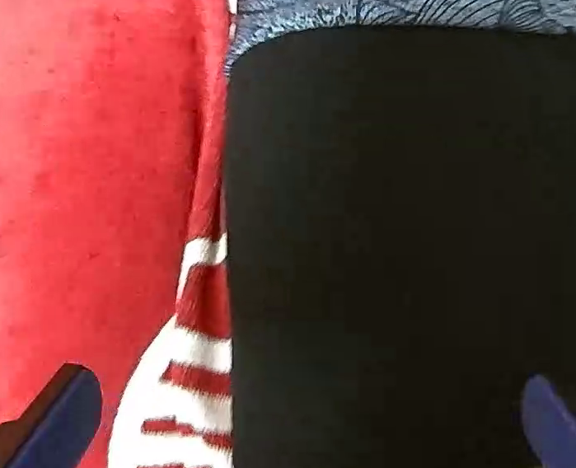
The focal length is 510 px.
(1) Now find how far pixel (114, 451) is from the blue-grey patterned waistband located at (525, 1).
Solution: around 27.4 cm
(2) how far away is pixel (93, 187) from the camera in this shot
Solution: around 25.7 cm
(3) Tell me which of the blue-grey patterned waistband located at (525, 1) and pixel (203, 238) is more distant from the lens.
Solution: pixel (203, 238)
